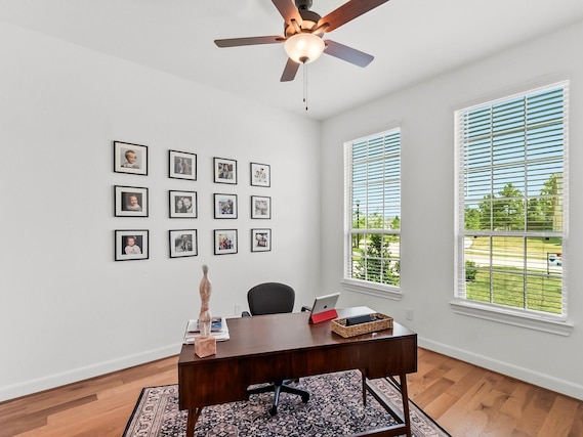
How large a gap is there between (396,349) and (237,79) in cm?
306

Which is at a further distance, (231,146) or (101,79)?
(231,146)

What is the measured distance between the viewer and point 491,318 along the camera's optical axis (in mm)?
2873

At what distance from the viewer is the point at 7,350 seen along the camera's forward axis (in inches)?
101

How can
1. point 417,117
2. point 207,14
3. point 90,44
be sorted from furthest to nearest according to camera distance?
point 417,117
point 90,44
point 207,14

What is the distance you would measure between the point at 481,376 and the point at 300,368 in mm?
2048

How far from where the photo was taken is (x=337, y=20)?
5.96 feet

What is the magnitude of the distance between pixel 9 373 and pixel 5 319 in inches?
16.8

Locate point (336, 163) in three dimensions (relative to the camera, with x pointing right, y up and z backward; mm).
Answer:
(665, 807, -4544)

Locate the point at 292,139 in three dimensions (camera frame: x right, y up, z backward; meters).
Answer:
(0.02, 1.12, -4.44)

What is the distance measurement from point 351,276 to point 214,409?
2566 millimetres

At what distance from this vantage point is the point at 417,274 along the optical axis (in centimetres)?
350

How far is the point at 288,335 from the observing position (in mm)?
1955

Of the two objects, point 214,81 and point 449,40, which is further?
point 214,81

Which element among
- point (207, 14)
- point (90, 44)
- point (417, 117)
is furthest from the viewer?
point (417, 117)

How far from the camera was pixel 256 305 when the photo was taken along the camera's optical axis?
2886mm

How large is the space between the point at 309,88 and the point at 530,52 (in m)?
2.11

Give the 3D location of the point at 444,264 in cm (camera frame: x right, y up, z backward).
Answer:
(162, -49, -325)

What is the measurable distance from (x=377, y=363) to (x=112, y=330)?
2505mm

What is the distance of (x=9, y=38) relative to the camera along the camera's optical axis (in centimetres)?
257

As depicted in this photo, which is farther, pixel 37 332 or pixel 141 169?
pixel 141 169

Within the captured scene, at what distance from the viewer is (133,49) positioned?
114 inches

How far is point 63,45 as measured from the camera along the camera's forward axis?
2791mm
